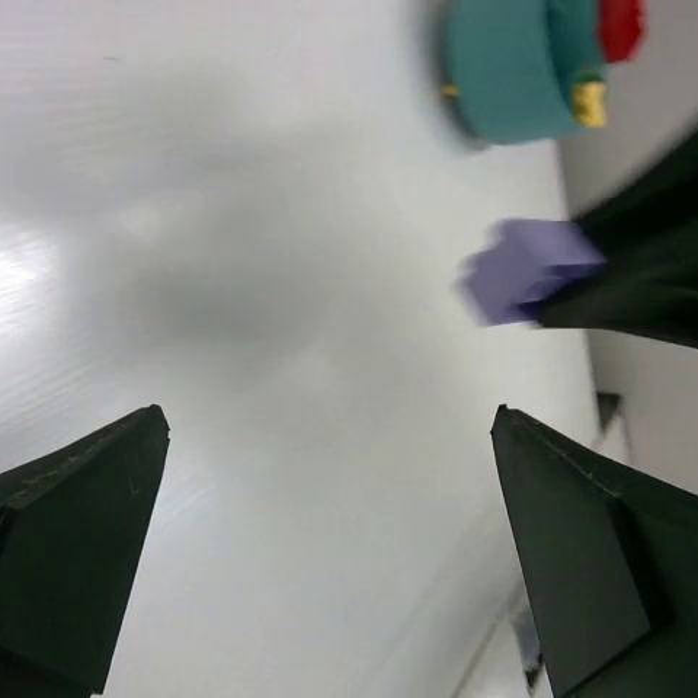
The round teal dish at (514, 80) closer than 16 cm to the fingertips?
no
